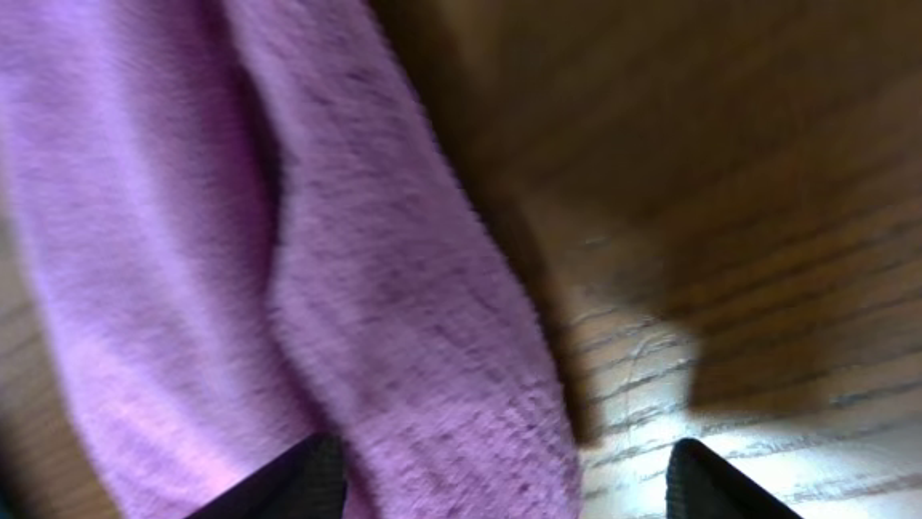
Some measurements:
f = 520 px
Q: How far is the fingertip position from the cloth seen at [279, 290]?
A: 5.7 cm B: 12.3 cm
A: A
